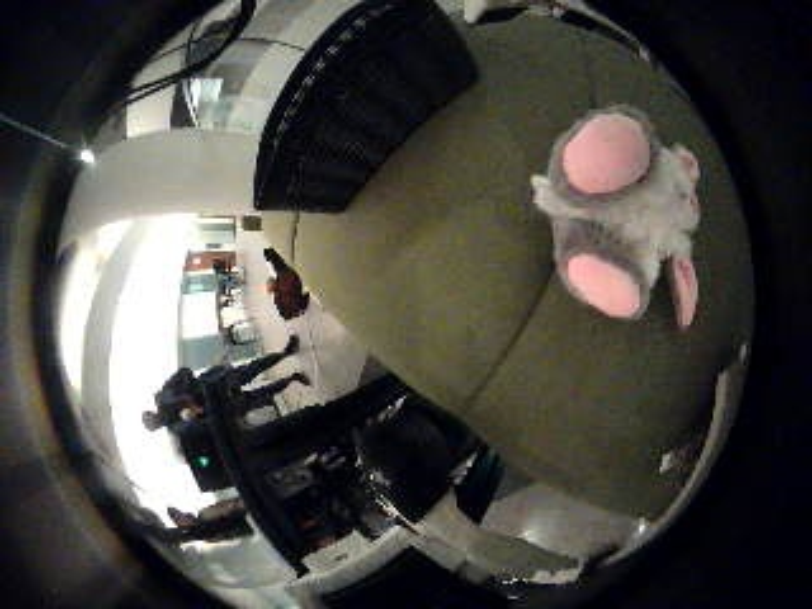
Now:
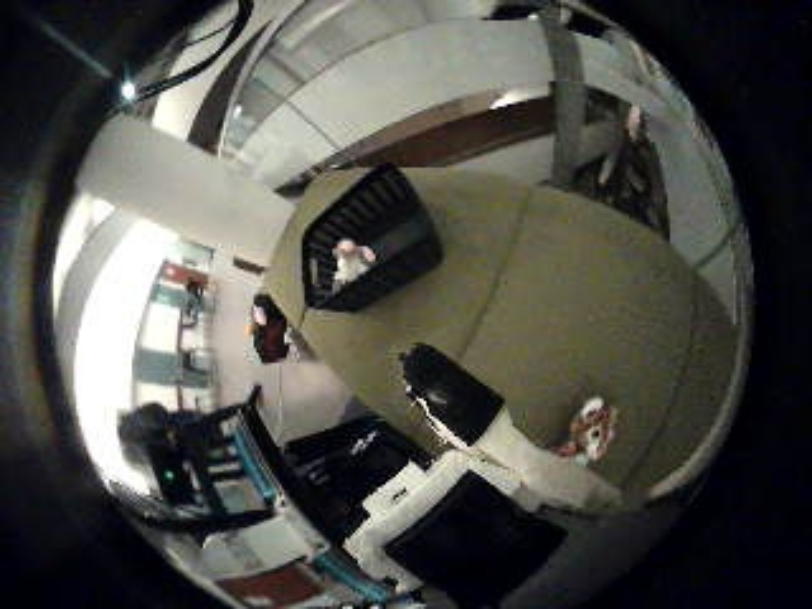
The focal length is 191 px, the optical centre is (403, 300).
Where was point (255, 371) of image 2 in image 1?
[286, 330]
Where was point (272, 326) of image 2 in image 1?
[286, 278]
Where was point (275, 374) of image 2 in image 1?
[304, 329]
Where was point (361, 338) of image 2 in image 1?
[354, 251]
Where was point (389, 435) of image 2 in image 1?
[421, 400]
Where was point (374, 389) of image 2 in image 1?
[384, 336]
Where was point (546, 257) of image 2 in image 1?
out of view
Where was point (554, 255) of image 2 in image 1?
out of view
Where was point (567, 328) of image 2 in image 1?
out of view
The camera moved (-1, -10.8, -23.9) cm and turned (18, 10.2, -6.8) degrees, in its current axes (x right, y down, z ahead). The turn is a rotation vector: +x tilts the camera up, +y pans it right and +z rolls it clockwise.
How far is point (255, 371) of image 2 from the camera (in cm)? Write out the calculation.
Same point in image 1: (286, 330)
Lens distortion: too large to triangulate
Depth by eye ≈ 175.6 cm
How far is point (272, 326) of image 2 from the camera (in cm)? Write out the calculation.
Same point in image 1: (286, 278)
Lens distortion: too large to triangulate
Depth by eye ≈ 108.1 cm
